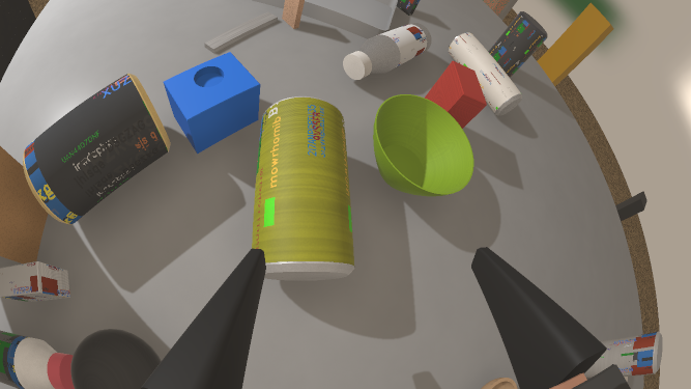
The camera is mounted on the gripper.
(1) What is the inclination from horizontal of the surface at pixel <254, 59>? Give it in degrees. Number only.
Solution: 0
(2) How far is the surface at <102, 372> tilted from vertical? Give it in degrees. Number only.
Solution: 69
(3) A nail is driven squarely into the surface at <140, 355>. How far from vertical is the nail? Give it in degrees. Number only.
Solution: 70
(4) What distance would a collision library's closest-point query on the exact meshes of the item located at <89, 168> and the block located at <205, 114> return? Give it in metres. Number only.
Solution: 0.017
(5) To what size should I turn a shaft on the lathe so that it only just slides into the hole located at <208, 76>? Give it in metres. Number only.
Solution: 0.025
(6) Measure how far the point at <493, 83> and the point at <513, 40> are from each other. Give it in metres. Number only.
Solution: 0.144
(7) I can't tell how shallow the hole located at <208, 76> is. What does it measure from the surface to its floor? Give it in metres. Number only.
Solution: 0.008
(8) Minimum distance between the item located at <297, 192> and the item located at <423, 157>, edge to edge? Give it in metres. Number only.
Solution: 0.023
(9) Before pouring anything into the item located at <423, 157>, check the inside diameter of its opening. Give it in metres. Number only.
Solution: 0.096
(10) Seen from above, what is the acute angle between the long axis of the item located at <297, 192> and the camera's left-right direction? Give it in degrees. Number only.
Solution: 86
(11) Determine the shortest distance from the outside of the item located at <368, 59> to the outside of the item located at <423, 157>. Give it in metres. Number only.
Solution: 0.059
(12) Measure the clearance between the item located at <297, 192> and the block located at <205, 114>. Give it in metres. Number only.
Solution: 0.022
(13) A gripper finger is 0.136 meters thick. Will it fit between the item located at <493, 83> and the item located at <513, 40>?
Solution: no
